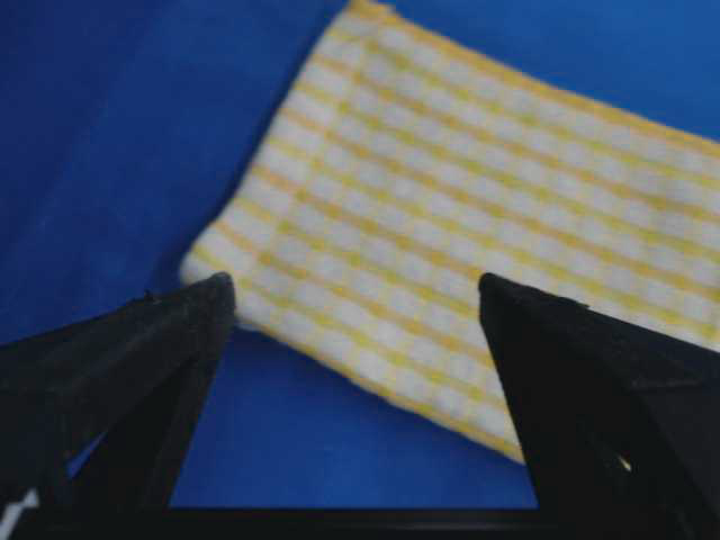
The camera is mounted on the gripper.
I want to know how far the towel @ (x=473, y=191) is from the camera. I need it in centimetres. Answer: 25.7 centimetres
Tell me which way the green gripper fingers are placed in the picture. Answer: They're black, not green; one is at each lower side.
which one closer to camera, the point at (x=432, y=34) or the point at (x=440, y=448)? Answer: the point at (x=440, y=448)
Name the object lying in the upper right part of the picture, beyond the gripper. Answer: It is a pale cloth with yellow and orange stripes.
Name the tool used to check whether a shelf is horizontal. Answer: A spirit level
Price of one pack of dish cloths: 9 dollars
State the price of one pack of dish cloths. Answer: 9 dollars
How much farther into the scene does the point at (x=595, y=235) lie than the point at (x=123, y=406), in centimetres? Answer: 14.5 centimetres
How far is the towel @ (x=473, y=191) to the point at (x=123, y=406), in centimetres? Answer: 17.6 centimetres
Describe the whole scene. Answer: A pale cloth with yellow and orange stripes lies on a blue surface. Two dark gripper fingers reach in from the lower left and lower right. The picture is slightly blurry.
